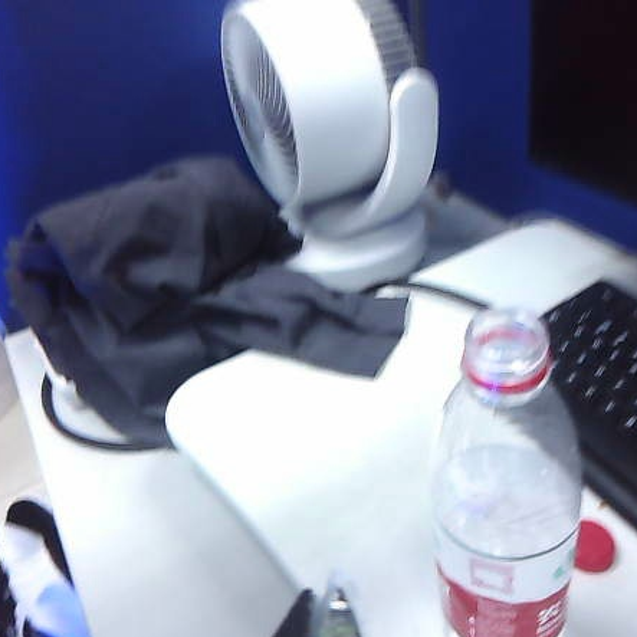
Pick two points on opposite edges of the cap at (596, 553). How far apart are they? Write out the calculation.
Actual size ≈ 2.9 cm
Opposite edges: (593, 572), (601, 525)
Size in pixels = √((601 − 593)² + (572 − 525)²) = 48 px
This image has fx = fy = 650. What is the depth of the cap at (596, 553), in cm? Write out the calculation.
Depth = focal length × actual size ÷ size in pixels = 650 × 2.9 ÷ 48 = 39.3 cm
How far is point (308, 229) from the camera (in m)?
0.745
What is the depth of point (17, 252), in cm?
55.3
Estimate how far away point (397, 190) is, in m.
0.653
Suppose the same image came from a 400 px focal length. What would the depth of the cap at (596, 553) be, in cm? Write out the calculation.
Depth = focal length × actual size ÷ size in pixels = 400 × 2.9 ÷ 48 = 24.2 cm
